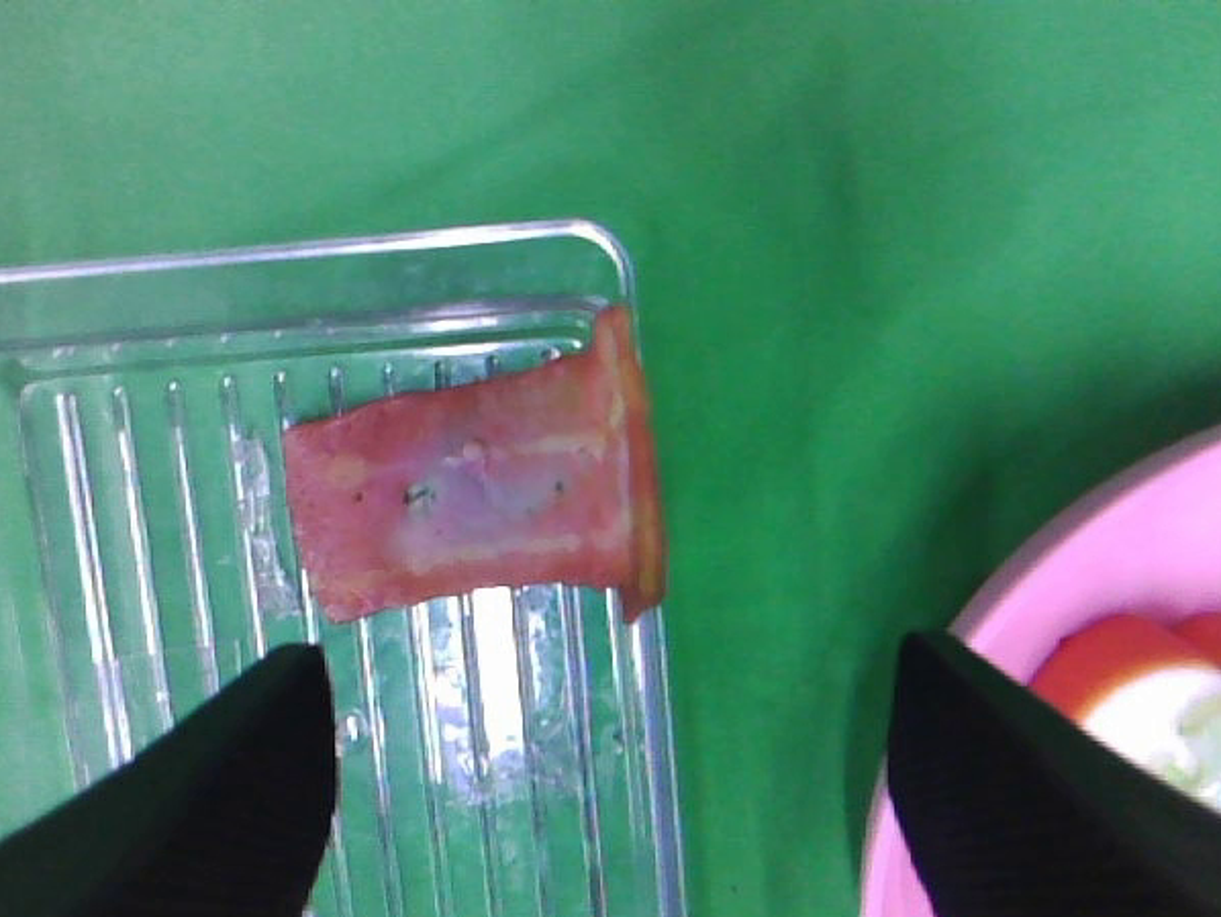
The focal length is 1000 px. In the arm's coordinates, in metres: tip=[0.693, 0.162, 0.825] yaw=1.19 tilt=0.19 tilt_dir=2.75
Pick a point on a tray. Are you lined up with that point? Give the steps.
Tray: pixel (505, 842)
Where the gripper would land: (600, 551)
Offset right in the image ≈ -0.018 m
Offset up in the image ≈ -0.070 m
Image right, in the arm's axes = (cos(yaw), sin(yaw)) = (cos(1.19), sin(1.19)) = (0.372, 0.928)
Image up, in the arm's axes = (-sin(yaw), cos(yaw)) = (-0.928, 0.372)
Move = offset right · image right + offset up · image up = -0.018 · (0.372, 0.928) + (-0.070) · (-0.928, 0.372) = (0.058, -0.043) m
Target = tip + move = (0.693, 0.162) + (0.058, -0.043) = (0.751, 0.119) m
Distance to move = √(0.058² + (-0.043)²) = 0.072 m
Lined up (within 0.02 m)? 0.072 ≥ 0.02, so no
